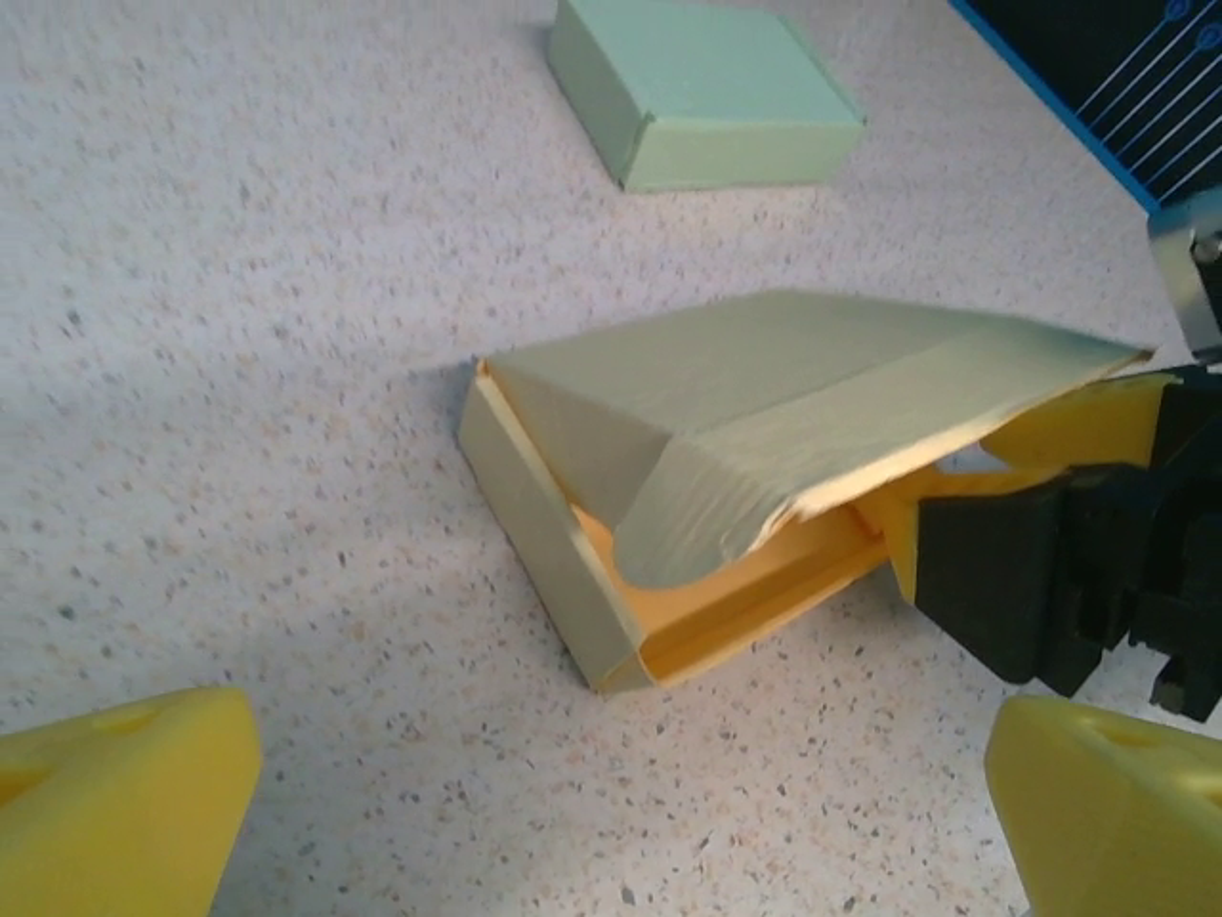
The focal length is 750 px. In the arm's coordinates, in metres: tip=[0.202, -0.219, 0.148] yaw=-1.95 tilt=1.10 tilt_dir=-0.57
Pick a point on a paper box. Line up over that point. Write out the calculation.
Paper box: pixel (676, 467)
Spot straight below the gripper: (444, 850)
Offset right in the image ≈ 0.024 m
Offset up in the image ≈ 0.066 m
Image right, in the arm's axes = (cos(yaw), sin(yaw)) = (cos(-1.95), sin(-1.95)) = (-0.370, -0.929)
Image up, in the arm's axes = (-sin(yaw), cos(yaw)) = (0.929, -0.370)
Move = offset right · image right + offset up · image up = 0.024 · (-0.370, -0.929) + 0.066 · (0.929, -0.370) = (0.052, -0.047) m
New position = tip + move = (0.202, -0.219) + (0.052, -0.047) = (0.254, -0.266) m
Distance to move = √(0.052² + (-0.047)²) = 0.070 m
Lined up to begin with (within 0.02 m)? 0.070 ≥ 0.02, so no
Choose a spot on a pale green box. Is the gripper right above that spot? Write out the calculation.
Pale green box: pixel (690, 94)
Spot straight below the gripper: (444, 850)
Offset right in the image ≈ 0.070 m
Offset up in the image ≈ 0.336 m
Image right, in the arm's axes = (cos(yaw), sin(yaw)) = (cos(-1.95), sin(-1.95)) = (-0.370, -0.929)
Image up, in the arm's axes = (-sin(yaw), cos(yaw)) = (0.929, -0.370)
Move = offset right · image right + offset up · image up = 0.070 · (-0.370, -0.929) + 0.336 · (0.929, -0.370) = (0.286, -0.189) m
New position = tip + move = (0.202, -0.219) + (0.286, -0.189) = (0.488, -0.408) m
Distance to move = √(0.286² + (-0.189)²) = 0.343 m
Lined up (within 0.02 m)? 0.343 ≥ 0.02, so no
